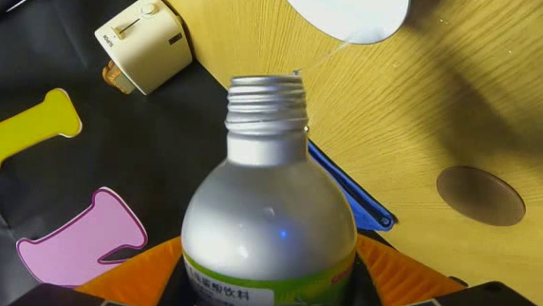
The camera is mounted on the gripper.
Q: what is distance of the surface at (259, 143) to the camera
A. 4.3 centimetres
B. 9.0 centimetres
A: B
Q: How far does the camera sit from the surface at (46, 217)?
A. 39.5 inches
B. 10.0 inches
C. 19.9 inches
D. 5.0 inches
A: C
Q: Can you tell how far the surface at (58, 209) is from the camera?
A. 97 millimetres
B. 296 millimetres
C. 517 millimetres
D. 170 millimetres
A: C
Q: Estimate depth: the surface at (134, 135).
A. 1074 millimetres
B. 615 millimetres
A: B
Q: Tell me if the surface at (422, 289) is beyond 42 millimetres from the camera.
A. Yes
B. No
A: A
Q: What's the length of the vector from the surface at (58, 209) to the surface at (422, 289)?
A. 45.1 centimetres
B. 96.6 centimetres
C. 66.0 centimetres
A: C
